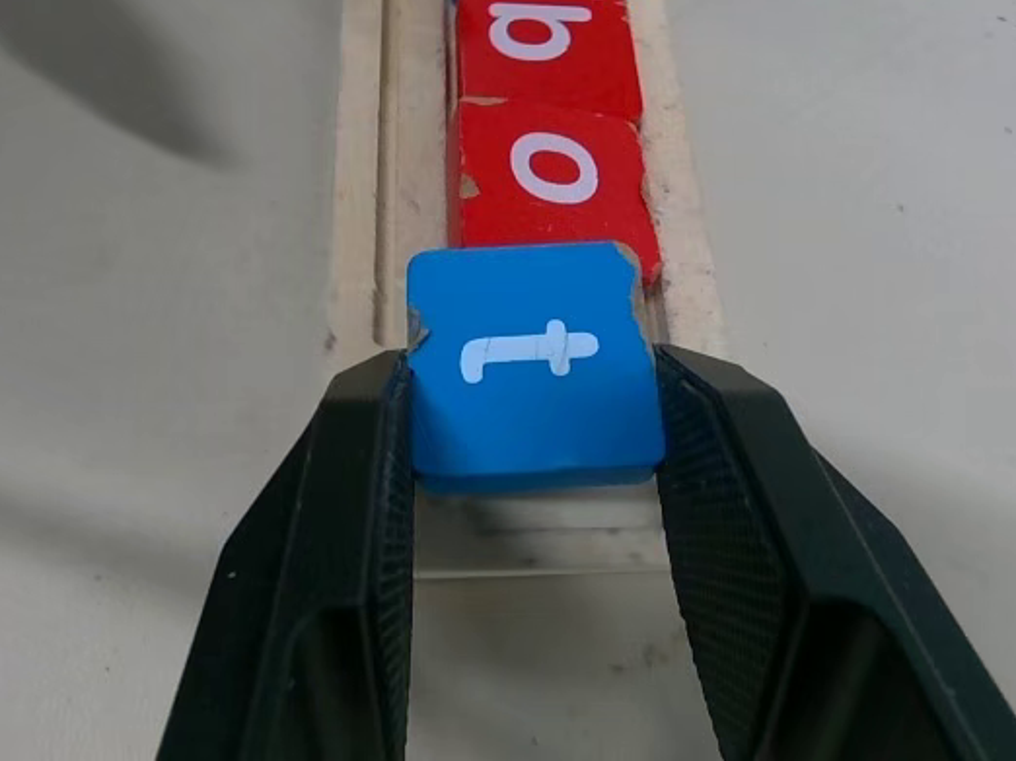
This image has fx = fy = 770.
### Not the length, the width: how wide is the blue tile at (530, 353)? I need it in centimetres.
2.9 centimetres.

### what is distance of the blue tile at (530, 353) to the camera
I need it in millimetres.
92 millimetres.

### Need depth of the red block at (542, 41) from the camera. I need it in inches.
4.9 inches.

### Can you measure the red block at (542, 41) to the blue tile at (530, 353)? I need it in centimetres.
5.9 centimetres.

